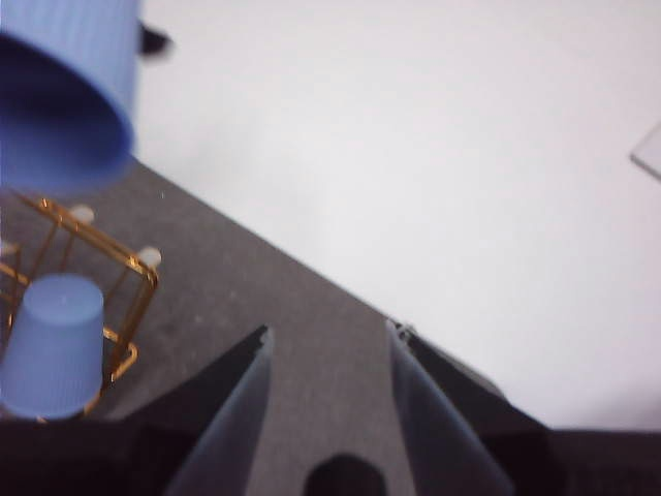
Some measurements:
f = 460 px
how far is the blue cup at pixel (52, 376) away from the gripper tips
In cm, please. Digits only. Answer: 33.8
